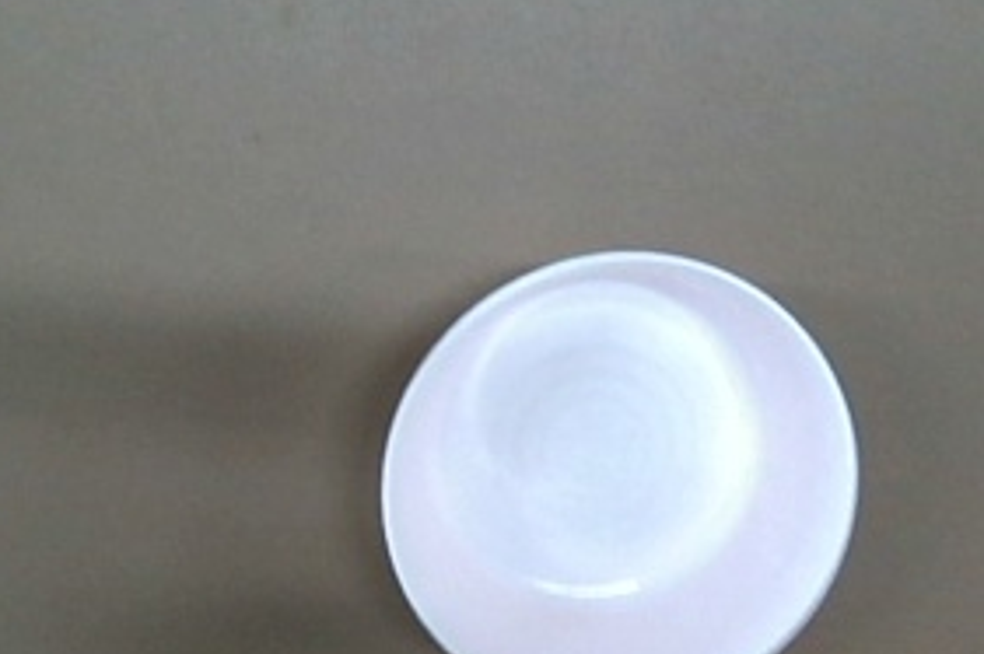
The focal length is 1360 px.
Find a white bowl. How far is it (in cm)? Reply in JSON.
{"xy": [618, 470], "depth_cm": 37.9}
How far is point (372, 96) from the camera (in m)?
0.355
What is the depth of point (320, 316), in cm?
36.8
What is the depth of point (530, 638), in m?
0.382
